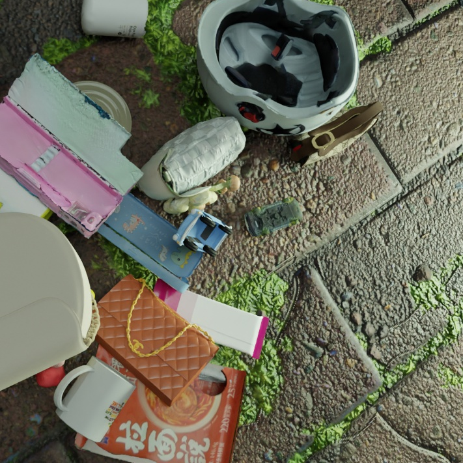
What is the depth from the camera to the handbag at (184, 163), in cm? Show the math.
Edges: (232, 117), (155, 199)
Real span parallel to the image plane ≈ 17.8 cm
Span in pixels = √((232 − 155)² + (199 − 117)²) = 112 px
Focal length ≈ 600 px
Distance from the camera = focal length × real span / span in pixels = 600 × 17.8 / 112 = 95.4 cm
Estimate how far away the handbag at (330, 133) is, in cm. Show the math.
Edges: (291, 160), (382, 109)
Real span parallel to the image plane ≈ 17.4 cm
Span in pixels = √((382 − 291)² + (160 − 109)²) = 104 px
Distance from the camera = focal length × real span / span in pixels = 600 × 17.4 / 104 = 100.4 cm
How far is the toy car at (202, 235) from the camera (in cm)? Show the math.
Edges: (182, 221), (219, 247)
Real span parallel to the image plane ≈ 6.8 cm
Span in pixels = √((219 − 182)² + (247 − 221)²) = 45 px
Distance from the camera = focal length × real span / span in pixels = 600 × 6.8 / 45 = 90.7 cm
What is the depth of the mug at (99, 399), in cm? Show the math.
Edges: (109, 366), (69, 426)
Real span parallel to the image plane ≈ 9.9 cm
Span in pixels = √((109 − 69)² + (426 − 366)²) = 72 px
Distance from the camera = focal length × real span / span in pixels = 600 × 9.9 / 72 = 82.5 cm
